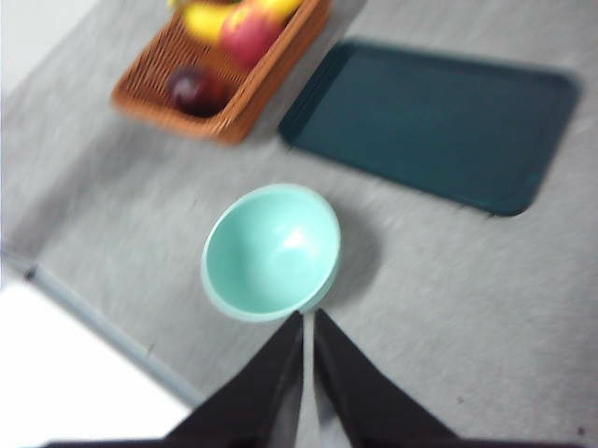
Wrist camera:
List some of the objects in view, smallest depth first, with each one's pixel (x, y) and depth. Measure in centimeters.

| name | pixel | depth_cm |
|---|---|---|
| dark green tray | [483, 135] | 38.9 |
| mint green bowl | [274, 254] | 39.8 |
| red apple | [249, 33] | 46.5 |
| red apple | [197, 91] | 47.7 |
| brown wicker basket | [140, 93] | 53.0 |

